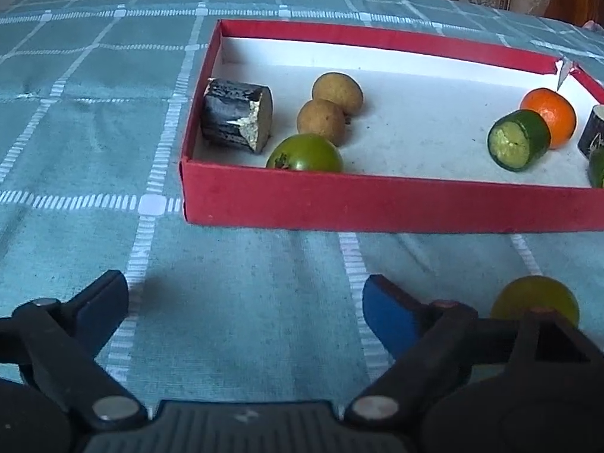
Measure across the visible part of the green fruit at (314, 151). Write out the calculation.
True size ≈ 2.8 cm
Edge pixels: (273, 150), (338, 153)
Size in pixels = √((338 − 273)² + (153 − 150)²) = 65 px
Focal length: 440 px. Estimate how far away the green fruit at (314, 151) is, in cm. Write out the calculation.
Distance from the camera = focal length × true size ÷ size in pixels = 440 × 2.8 ÷ 65 = 19.0 cm
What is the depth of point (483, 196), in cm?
17.3
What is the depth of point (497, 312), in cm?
13.1
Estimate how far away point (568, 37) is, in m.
0.523
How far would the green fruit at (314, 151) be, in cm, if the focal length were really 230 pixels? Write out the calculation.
Distance from the camera = focal length × true size ÷ size in pixels = 230 × 2.8 ÷ 65 = 9.9 cm
